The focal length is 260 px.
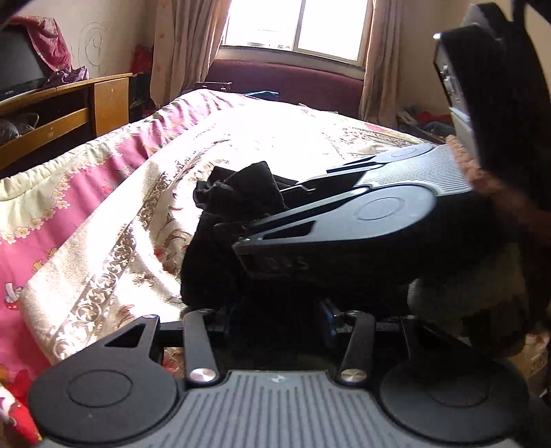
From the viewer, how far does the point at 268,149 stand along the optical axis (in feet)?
1.612

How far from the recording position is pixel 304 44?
195.3 cm

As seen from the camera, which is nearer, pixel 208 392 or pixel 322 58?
pixel 208 392

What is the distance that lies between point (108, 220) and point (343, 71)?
2.468 m

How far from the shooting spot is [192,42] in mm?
1597

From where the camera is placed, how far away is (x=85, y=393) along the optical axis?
0.042 metres

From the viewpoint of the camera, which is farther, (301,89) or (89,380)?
(301,89)

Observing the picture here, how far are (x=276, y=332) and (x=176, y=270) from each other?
0.115 metres

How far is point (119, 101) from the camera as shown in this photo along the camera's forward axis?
3.210 feet

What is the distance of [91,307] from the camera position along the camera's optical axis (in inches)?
5.85

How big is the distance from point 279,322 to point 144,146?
0.438 metres

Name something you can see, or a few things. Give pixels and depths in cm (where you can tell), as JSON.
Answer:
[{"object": "maroon headboard", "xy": [285, 82], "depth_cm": 190.1}, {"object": "cream floral bedspread", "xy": [120, 248], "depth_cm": 21.5}, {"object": "black pants", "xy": [214, 241]}]

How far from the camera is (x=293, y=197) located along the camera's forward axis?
16.3cm

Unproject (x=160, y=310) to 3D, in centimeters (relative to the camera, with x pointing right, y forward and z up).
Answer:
(-8.7, 17.5, -5.3)

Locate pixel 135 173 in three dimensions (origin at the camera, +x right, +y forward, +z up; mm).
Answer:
(-212, 337, 100)

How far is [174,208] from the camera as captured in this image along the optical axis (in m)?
0.279

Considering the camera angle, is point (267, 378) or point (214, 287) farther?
point (214, 287)

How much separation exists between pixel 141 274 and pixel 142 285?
13 mm
